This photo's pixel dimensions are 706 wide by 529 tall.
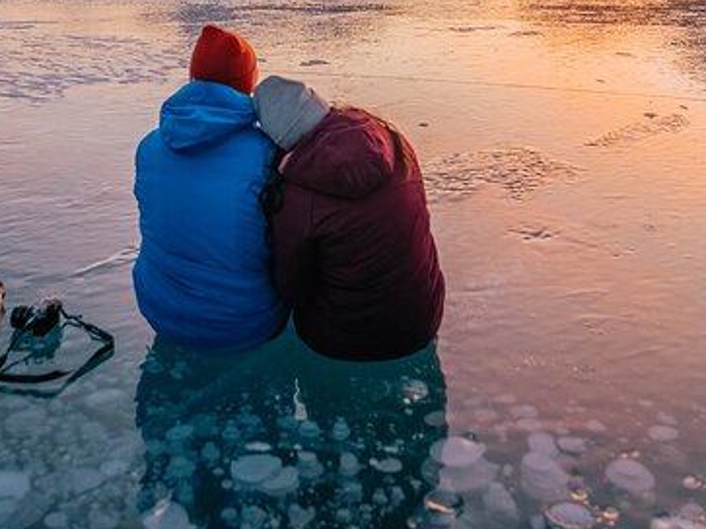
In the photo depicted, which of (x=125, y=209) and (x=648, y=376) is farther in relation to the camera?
(x=125, y=209)

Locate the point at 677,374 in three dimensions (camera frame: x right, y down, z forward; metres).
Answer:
(1.97, 0.68, 4.98)

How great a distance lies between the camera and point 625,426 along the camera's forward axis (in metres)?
4.42

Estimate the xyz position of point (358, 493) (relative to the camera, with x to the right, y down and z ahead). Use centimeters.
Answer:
(2, 111, 377)

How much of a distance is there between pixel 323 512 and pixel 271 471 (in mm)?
414

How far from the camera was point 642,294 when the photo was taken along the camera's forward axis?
6117 millimetres

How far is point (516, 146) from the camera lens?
10.6m

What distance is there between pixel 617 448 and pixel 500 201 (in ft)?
14.2

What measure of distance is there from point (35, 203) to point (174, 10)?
27673mm

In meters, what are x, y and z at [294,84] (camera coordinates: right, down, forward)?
(-0.33, -0.99, 4.31)

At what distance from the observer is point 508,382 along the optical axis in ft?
15.9

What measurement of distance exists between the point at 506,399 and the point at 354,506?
137 cm

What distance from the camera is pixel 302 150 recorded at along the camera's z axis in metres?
4.23

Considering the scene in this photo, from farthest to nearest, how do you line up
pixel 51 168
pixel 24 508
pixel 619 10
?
pixel 619 10, pixel 51 168, pixel 24 508

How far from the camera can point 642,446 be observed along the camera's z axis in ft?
13.9

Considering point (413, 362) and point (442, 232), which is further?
point (442, 232)

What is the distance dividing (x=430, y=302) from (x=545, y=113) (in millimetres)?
8540

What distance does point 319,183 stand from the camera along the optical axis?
4.17 m

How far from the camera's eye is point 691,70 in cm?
1656

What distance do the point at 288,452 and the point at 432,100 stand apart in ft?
34.0

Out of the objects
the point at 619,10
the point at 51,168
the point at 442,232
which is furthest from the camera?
the point at 619,10

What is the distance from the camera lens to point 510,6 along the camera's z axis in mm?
37242

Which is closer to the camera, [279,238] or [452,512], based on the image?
[452,512]
